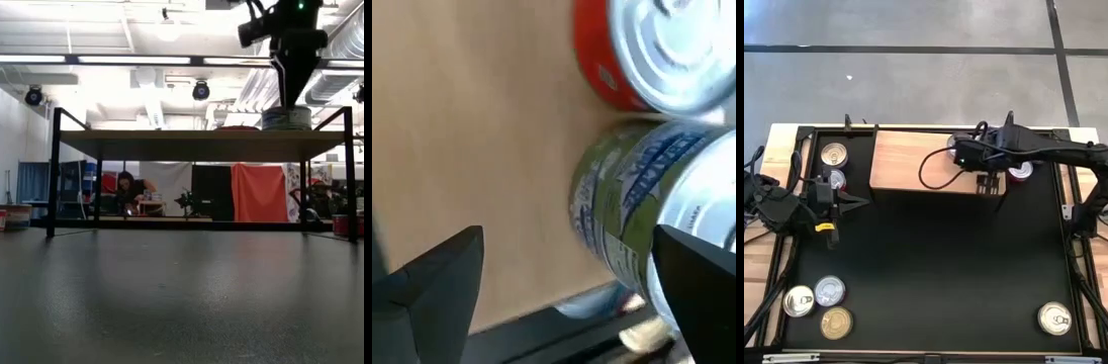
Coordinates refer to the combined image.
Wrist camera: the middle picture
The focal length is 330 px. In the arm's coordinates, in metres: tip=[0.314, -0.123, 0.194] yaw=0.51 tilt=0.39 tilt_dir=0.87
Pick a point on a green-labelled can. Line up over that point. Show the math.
Green-labelled can: pixel (686, 216)
Spot straight below the gripper: (521, 195)
Offset right in the picture ≈ 0.044 m
Offset up in the picture ≈ 0.004 m
Picture right, in the arm's axes = (cos(yaw), sin(yaw)) = (cos(0.51), sin(0.51)) = (0.873, 0.488)
Picture up, in the arm's axes = (-sin(yaw), cos(yaw)) = (-0.488, 0.873)
Move = offset right · picture right + offset up · picture up = 0.044 · (0.873, 0.488) + 0.004 · (-0.488, 0.873) = (0.036, 0.025) m
Target = tip + move = (0.314, -0.123) + (0.036, 0.025) = (0.350, -0.098) m
Distance to move = √(0.036² + 0.025²) = 0.044 m
Lined up already (within 0.02 m)? 0.044 ≥ 0.02, so no
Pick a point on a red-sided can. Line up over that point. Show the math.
Red-sided can: pixel (671, 51)
Spot straight below the gripper: (521, 195)
Offset right in the picture ≈ 0.055 m
Offset up in the picture ≈ 0.065 m
Picture right, in the arm's axes = (cos(yaw), sin(yaw)) = (cos(0.51), sin(0.51)) = (0.873, 0.488)
Picture up, in the arm's axes = (-sin(yaw), cos(yaw)) = (-0.488, 0.873)
Move = offset right · picture right + offset up · picture up = 0.055 · (0.873, 0.488) + 0.065 · (-0.488, 0.873) = (0.016, 0.084) m
Target = tip + move = (0.314, -0.123) + (0.016, 0.084) = (0.330, -0.039) m
Distance to move = √(0.016² + 0.084²) = 0.086 m
Lined up already (within 0.02 m)? 0.086 ≥ 0.02, so no
